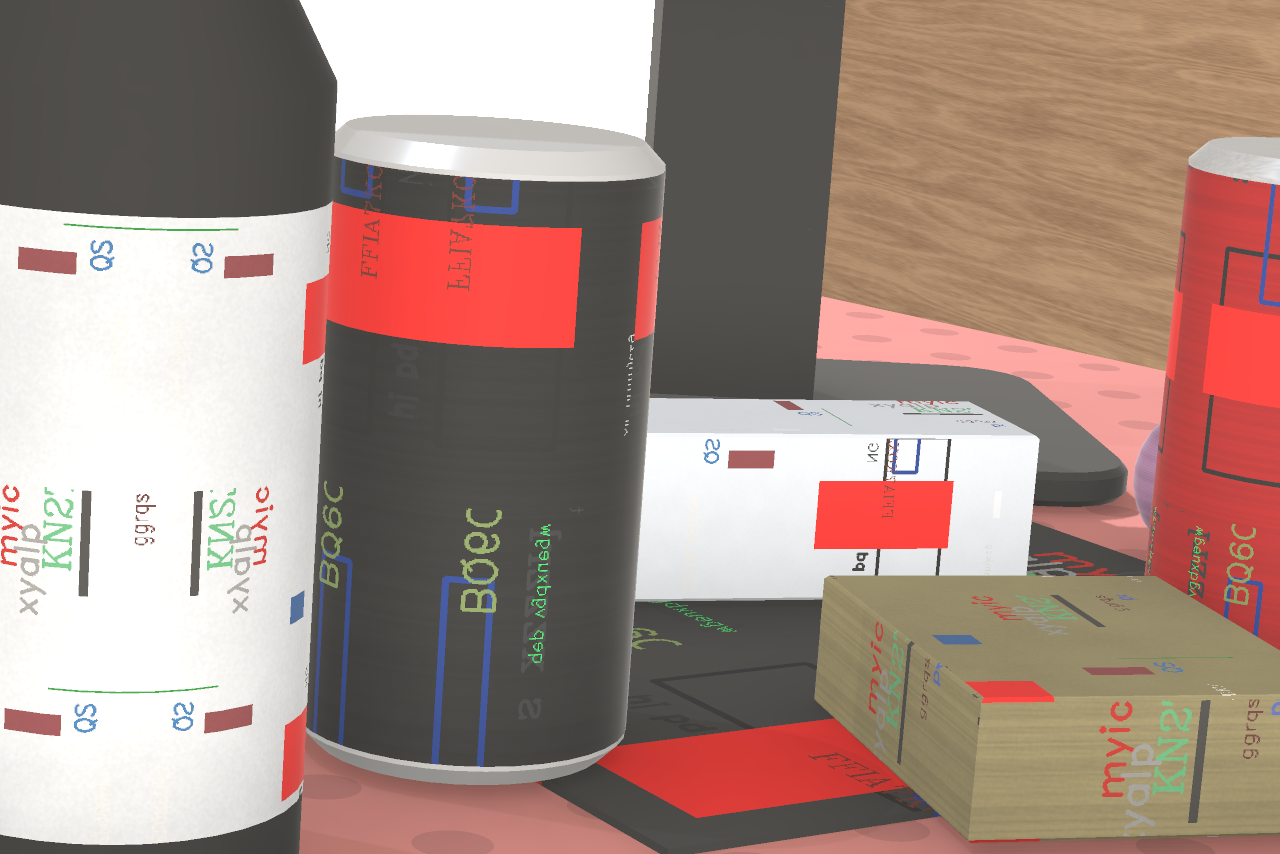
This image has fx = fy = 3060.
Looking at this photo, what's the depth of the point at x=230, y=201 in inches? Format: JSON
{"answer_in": 19.1}

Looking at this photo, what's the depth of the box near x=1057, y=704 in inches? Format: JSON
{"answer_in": 22.5}

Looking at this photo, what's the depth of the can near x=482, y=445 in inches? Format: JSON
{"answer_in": 22.4}

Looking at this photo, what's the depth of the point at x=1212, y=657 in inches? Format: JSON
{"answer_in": 23.9}

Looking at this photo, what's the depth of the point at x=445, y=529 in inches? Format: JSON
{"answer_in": 22.5}

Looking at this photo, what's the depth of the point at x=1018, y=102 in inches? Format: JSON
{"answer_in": 205.8}

